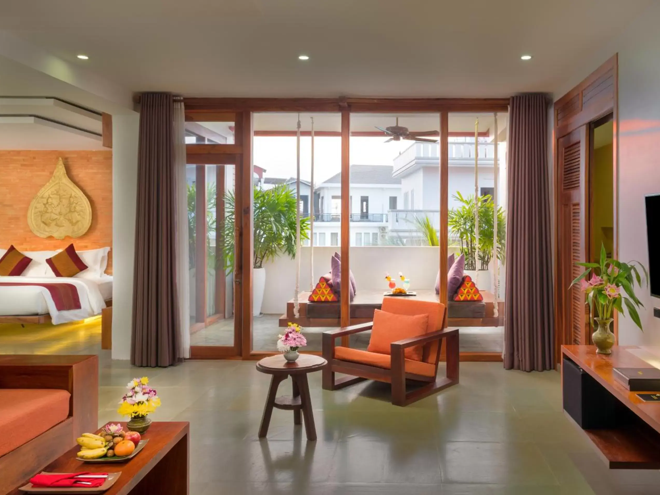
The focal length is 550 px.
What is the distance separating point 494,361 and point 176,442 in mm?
3968

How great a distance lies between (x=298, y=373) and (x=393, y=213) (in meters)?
4.87

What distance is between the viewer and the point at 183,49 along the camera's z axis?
13.8ft

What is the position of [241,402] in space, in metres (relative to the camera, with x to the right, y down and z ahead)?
(-0.70, 1.23, 4.38)

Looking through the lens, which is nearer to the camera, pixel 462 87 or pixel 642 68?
pixel 642 68

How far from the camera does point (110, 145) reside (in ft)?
20.3

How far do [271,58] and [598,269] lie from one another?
10.4 feet

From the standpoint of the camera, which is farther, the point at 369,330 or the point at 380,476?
the point at 369,330

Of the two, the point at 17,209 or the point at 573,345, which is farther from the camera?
the point at 17,209

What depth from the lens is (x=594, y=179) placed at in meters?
6.72

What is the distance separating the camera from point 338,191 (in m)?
7.97

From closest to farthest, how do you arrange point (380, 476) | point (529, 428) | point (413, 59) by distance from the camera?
point (380, 476), point (529, 428), point (413, 59)

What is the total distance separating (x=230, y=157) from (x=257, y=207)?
224 centimetres

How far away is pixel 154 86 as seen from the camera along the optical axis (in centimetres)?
535

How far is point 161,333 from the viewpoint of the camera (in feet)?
18.3

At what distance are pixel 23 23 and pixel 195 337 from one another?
11.1 feet

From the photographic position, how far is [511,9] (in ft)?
10.9

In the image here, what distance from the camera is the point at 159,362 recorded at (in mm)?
5565

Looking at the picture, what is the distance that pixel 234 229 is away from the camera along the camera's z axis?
5865mm

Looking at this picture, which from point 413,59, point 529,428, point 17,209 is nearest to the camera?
point 529,428

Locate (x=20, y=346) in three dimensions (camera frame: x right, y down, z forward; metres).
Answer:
(-3.55, 1.13, 6.47)

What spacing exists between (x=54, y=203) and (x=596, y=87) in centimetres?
810

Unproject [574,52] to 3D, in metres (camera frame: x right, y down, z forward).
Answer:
(1.87, -1.49, 4.14)
